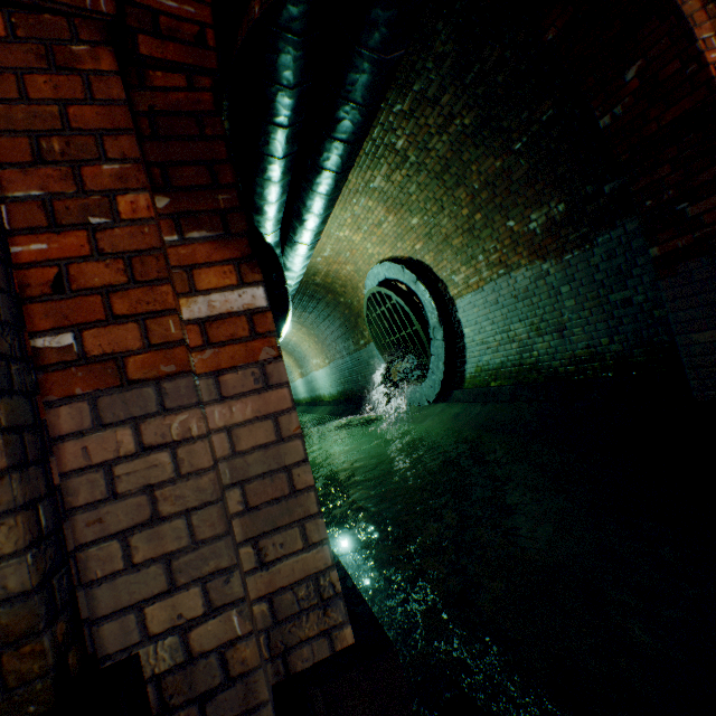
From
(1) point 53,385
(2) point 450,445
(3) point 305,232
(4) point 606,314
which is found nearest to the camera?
(1) point 53,385

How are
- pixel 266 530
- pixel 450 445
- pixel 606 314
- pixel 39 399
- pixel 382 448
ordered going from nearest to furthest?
pixel 39 399
pixel 266 530
pixel 606 314
pixel 450 445
pixel 382 448

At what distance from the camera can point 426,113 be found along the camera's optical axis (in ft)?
15.1

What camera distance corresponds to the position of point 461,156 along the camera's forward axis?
4.92 meters

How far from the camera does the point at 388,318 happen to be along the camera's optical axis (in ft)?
27.7

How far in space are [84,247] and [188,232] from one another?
12.8 inches

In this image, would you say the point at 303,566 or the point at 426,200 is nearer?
the point at 303,566

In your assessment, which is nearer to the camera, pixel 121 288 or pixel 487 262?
pixel 121 288

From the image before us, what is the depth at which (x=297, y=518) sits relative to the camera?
4.01ft

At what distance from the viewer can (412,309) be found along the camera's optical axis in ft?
23.5

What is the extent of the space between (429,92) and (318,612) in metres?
5.23

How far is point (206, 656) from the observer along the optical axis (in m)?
0.96

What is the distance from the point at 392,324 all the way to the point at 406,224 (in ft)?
8.12

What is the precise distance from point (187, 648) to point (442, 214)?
6157 mm

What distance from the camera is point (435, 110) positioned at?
452 cm

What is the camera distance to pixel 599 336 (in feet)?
13.9

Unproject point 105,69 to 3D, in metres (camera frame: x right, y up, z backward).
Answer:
(-0.76, 0.87, -1.08)

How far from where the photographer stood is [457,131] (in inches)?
184

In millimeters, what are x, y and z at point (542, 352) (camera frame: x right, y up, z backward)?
(2600, 71, -5059)

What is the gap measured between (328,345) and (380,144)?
34.1 ft

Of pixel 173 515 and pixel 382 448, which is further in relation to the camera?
pixel 382 448

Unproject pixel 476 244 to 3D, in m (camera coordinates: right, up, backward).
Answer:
(1.87, 1.80, -5.67)

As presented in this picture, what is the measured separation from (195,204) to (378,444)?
21.8 ft
